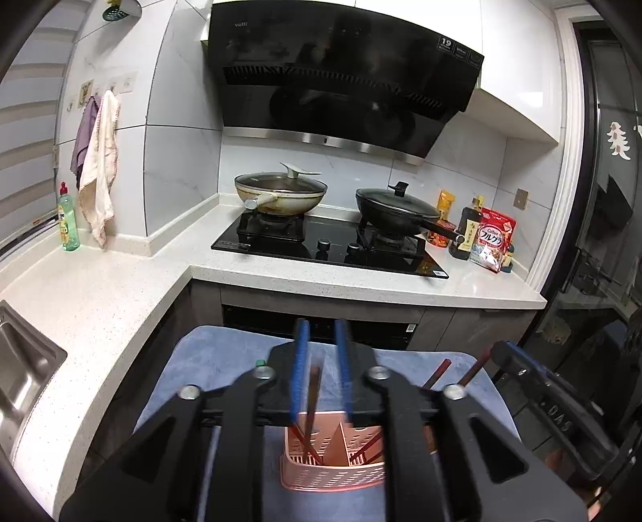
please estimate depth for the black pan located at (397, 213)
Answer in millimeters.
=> 738 mm.
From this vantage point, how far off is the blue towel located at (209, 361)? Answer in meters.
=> 0.395 m.
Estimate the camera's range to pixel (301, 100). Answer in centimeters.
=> 78.7 cm.
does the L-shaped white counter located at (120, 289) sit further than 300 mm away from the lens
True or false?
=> True.
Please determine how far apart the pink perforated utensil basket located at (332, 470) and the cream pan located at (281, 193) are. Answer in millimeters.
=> 673 mm.
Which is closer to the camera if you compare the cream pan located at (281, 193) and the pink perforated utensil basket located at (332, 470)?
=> The pink perforated utensil basket.
